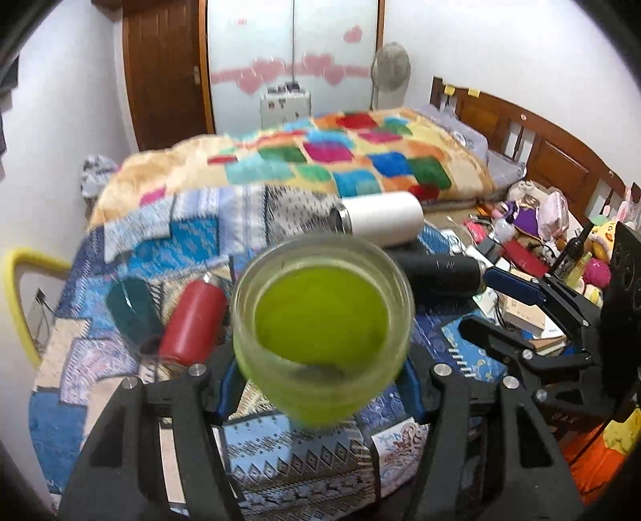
### I need to know if the spot at pixel (425,98) is closer than 66 centimeters to the camera. Answer yes or no.
No.

### Can you tell if the spot at pixel (515,370) is more than 20 centimeters away from the camera? Answer yes or no.
No.

### How far is the spot at pixel (425,98) from the spot at pixel (515,370)?
About 197.6 centimeters apart.

### Which one is closer to the lens, the spot at pixel (182,232) or the spot at pixel (234,162), in this image?
The nearer one is the spot at pixel (182,232).

### Guess how far the spot at pixel (195,74) is from the lens.
171.6 centimeters, roughly.

### Give me the depth of the spot at pixel (353,49).
I'd say 158.2 centimeters.

### Looking at this photo, what's the depth of the spot at pixel (202,287)?
It's about 26.4 centimeters away.

